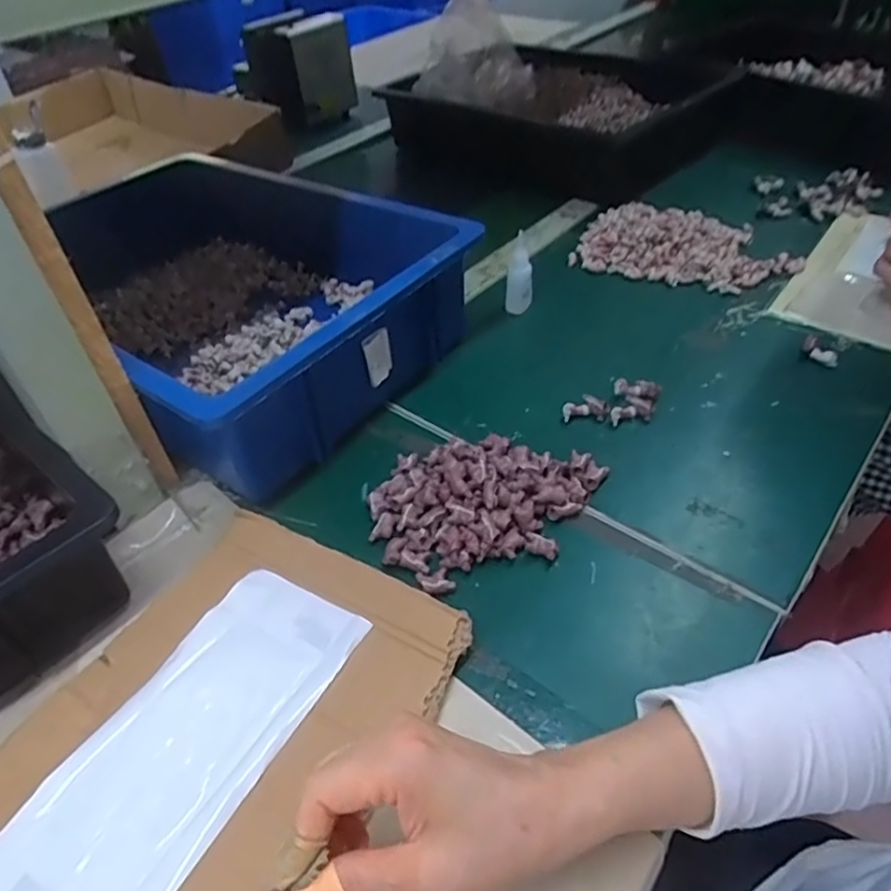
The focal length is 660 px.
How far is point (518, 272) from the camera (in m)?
0.663
